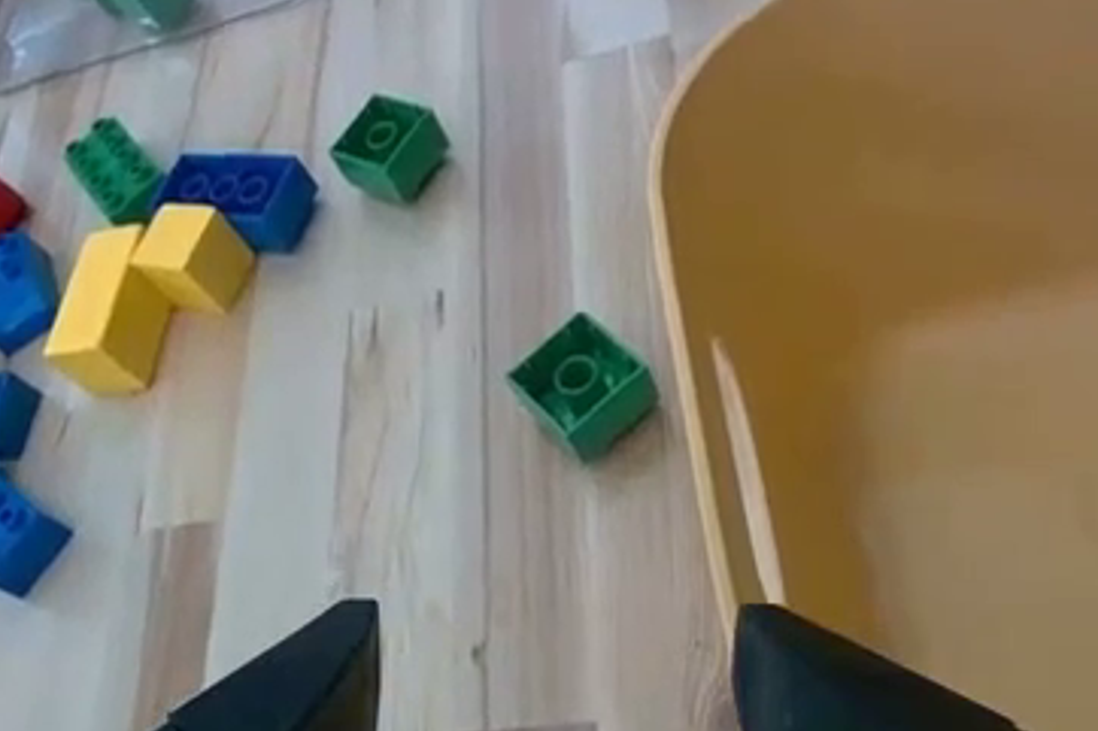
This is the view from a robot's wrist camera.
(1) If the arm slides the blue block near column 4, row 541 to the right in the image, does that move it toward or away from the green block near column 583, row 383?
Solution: toward
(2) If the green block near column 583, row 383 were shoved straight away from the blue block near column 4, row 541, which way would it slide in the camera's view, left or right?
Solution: right
